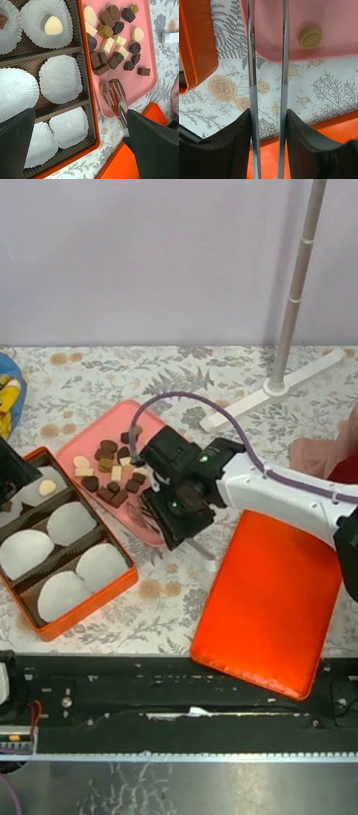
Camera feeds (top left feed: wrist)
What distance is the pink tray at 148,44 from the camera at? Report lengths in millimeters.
454 mm
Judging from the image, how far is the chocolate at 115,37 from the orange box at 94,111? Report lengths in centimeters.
17.3 cm
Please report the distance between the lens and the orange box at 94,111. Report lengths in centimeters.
32.9 cm
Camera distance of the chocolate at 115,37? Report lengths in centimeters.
36.6 cm
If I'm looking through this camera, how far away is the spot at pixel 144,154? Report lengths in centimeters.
10.7 cm
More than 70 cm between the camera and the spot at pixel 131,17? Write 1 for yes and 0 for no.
0
